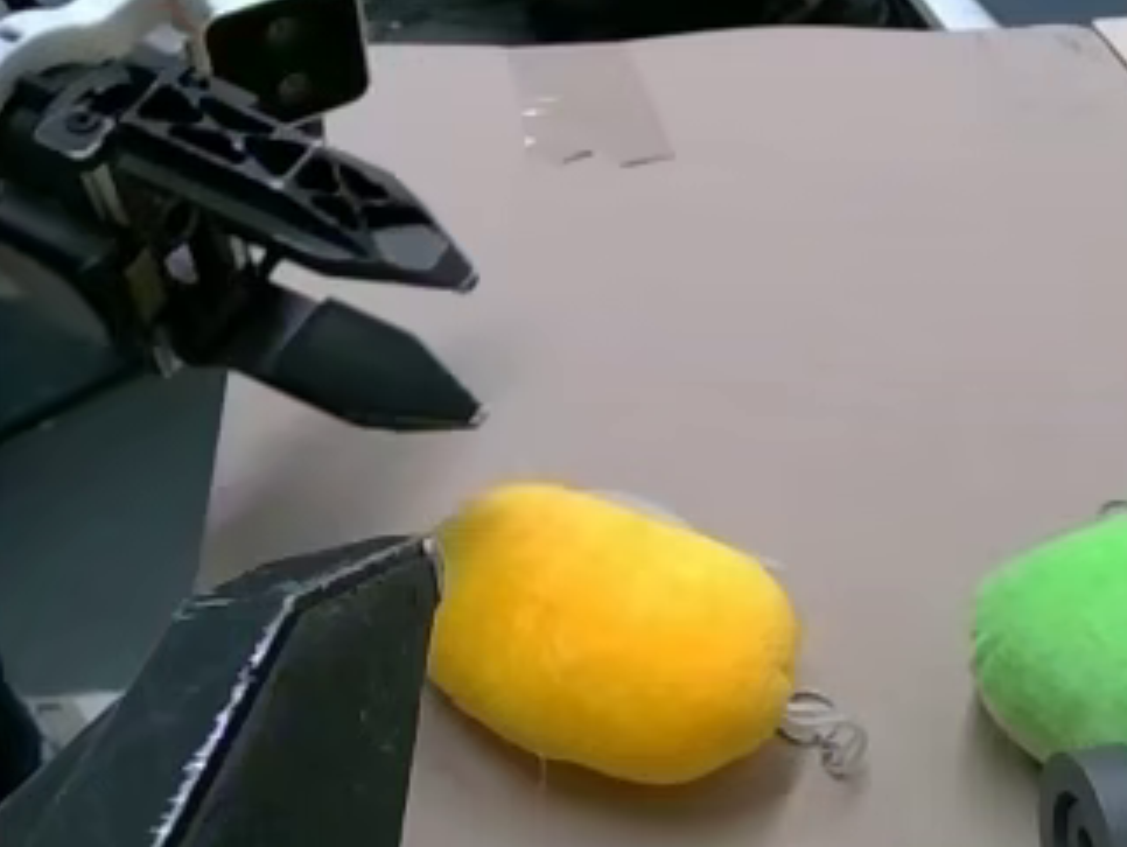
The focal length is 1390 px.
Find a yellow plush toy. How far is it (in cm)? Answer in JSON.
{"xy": [614, 638], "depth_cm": 29.9}
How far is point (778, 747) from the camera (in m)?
0.329
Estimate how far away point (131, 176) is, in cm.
29.2
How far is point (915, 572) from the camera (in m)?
0.378
